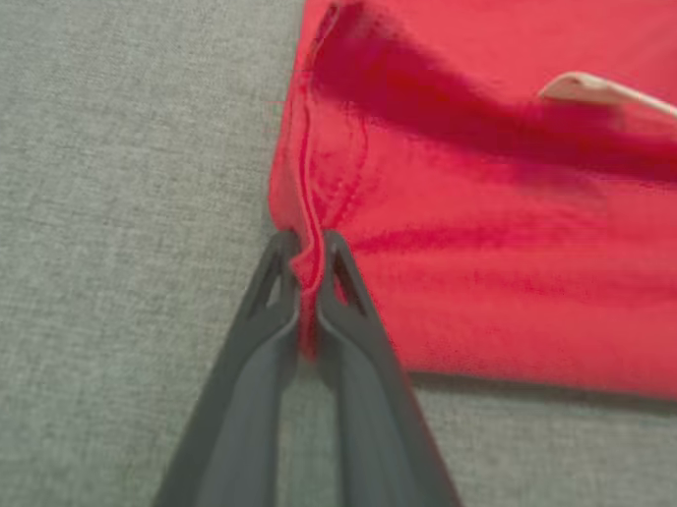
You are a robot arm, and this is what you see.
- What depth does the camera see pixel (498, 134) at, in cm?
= 15.2
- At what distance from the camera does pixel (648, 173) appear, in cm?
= 15.9
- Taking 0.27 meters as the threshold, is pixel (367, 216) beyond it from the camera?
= no
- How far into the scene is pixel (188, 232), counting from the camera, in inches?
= 4.5
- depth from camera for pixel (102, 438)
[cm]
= 9.0
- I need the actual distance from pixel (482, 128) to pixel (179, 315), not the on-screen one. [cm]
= 10.6
